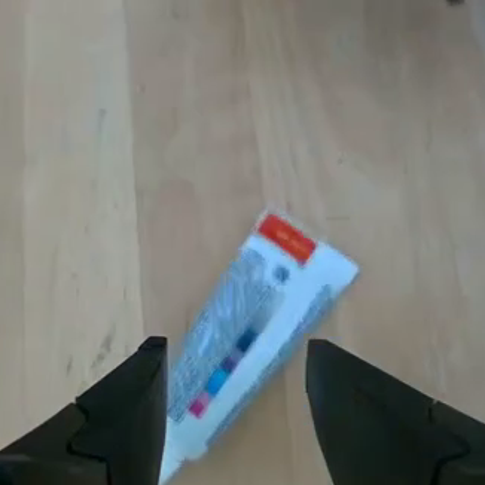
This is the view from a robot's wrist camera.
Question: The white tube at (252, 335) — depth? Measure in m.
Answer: 0.155

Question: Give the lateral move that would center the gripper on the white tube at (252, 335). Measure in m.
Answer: right by 0.010

